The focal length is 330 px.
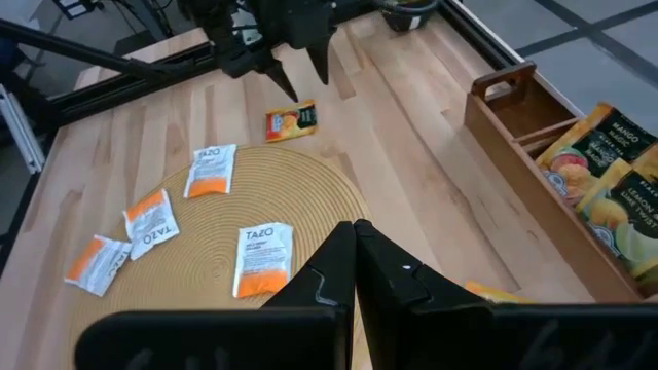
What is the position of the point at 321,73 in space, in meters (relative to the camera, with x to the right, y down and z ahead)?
(-0.009, -0.152, 0.469)

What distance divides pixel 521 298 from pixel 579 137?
0.159 meters

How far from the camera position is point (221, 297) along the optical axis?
1.152ft

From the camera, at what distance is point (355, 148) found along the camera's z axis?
1.411 ft

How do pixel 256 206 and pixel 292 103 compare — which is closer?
pixel 256 206

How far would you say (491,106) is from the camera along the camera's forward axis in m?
0.389

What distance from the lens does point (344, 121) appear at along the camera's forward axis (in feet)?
1.513

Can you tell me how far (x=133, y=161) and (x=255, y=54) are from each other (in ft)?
0.908

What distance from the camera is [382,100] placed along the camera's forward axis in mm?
468

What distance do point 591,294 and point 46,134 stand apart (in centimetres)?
83.4

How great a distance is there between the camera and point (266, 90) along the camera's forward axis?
0.543 m

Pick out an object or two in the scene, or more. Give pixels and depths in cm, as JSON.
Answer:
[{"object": "tray", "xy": [532, 168], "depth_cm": 30.4}]

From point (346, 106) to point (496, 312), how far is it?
459mm

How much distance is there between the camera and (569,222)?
27.7cm

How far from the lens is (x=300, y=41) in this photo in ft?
1.245

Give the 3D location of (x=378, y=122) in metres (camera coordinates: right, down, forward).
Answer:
(0.068, -0.079, 0.445)

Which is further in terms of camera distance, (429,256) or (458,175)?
(458,175)

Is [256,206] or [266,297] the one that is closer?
[266,297]
